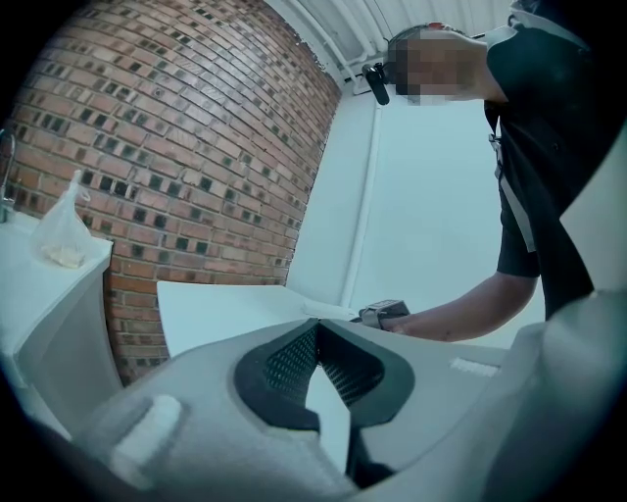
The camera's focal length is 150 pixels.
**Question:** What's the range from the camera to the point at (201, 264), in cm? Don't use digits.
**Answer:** fifty centimetres

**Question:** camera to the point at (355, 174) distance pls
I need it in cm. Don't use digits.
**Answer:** seventy-seven centimetres

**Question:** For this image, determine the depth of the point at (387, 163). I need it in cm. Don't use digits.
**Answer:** sixty-seven centimetres

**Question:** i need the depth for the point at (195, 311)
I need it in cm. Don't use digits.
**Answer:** thirty centimetres

